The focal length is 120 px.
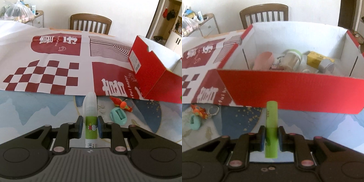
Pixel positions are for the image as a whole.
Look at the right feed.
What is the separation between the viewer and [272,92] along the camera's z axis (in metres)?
0.21

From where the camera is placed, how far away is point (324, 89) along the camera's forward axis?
17.4 cm

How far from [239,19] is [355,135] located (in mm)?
1324

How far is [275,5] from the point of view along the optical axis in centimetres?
92.5

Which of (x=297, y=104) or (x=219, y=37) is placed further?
(x=219, y=37)

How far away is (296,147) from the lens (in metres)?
0.07

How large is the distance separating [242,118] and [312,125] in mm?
144

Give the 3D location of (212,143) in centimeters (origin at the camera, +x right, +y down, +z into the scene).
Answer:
(-4.3, 3.6, 7.3)

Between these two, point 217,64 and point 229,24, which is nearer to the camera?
point 217,64

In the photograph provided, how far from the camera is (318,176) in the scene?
4.3 centimetres

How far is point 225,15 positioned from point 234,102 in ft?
3.97

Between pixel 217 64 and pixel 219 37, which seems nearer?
pixel 217 64

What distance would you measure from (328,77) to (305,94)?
53 mm

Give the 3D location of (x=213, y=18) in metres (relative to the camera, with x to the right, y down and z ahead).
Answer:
(-0.628, -0.789, 1.002)

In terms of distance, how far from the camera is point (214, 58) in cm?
40.7

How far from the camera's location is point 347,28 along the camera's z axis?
90.77 inches

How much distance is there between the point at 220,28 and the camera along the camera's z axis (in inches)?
45.19
